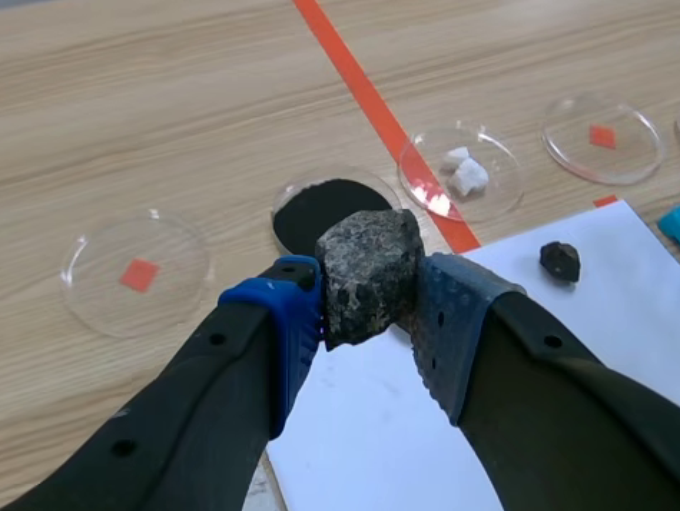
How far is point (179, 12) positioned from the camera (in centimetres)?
51.7

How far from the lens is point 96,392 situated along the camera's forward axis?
12.04 inches

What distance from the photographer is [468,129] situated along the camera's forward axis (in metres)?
0.448

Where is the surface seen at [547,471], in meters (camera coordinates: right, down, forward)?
(0.035, 0.037, 0.095)

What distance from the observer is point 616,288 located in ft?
1.209

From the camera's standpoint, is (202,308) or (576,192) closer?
(202,308)

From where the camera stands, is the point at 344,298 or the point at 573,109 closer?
the point at 344,298

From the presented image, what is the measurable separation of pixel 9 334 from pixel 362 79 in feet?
1.070

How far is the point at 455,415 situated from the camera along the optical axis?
0.417 ft

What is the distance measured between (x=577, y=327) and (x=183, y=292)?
24.5 centimetres

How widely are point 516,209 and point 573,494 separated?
334mm

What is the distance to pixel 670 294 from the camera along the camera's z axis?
0.369 m

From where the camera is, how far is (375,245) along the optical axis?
0.141 m

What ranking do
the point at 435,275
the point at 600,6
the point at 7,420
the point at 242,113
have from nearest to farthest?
the point at 435,275, the point at 7,420, the point at 242,113, the point at 600,6

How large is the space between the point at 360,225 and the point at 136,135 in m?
0.330

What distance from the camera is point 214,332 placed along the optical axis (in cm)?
10.6

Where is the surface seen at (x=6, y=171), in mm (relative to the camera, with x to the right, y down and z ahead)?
(-239, -61, 396)

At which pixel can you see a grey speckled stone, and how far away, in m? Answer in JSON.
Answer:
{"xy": [368, 276], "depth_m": 0.136}
